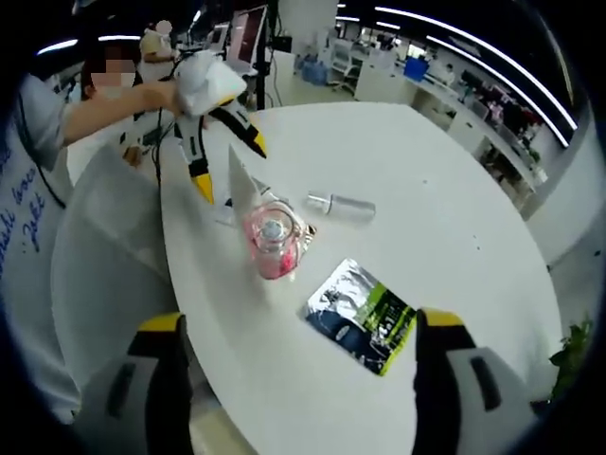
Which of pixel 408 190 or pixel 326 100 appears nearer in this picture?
pixel 408 190

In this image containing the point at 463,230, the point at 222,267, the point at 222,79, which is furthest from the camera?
the point at 463,230

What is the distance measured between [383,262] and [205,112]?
0.337 meters

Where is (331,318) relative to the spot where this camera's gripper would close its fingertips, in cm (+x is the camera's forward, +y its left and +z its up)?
(11.8, -3.0, -6.7)

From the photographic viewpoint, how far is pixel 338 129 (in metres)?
0.529

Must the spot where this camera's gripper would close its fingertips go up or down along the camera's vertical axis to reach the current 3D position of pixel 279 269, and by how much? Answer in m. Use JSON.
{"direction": "up", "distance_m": 0.022}

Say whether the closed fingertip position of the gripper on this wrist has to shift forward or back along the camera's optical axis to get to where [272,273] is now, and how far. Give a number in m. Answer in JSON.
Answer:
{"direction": "forward", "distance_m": 0.025}

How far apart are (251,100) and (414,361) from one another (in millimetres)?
2486

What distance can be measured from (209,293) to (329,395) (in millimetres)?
217

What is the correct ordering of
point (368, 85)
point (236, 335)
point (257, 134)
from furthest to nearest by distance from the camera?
1. point (368, 85)
2. point (257, 134)
3. point (236, 335)

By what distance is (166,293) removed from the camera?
264 mm

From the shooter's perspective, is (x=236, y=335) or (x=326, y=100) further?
(x=326, y=100)

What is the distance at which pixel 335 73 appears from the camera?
2601mm

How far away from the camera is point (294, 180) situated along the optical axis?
38.7cm

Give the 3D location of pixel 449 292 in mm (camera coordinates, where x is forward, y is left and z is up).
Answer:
(275, -271, -120)

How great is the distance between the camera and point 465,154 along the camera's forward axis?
62.9cm

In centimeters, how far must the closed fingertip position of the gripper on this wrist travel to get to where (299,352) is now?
14.0

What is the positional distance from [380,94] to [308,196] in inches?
106.32

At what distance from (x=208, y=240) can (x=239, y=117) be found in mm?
200

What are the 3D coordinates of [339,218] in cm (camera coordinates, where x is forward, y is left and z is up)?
(34.3, -6.7, 1.4)

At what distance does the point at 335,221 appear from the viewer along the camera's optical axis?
34.0cm

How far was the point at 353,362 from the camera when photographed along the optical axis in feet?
0.699

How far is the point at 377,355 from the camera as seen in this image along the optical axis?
216 mm

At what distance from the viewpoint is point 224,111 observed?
241 mm

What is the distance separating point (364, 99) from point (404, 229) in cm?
286.2

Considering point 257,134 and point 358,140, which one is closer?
point 257,134

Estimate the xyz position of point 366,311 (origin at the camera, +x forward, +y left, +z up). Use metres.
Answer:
(0.252, -0.093, -0.120)
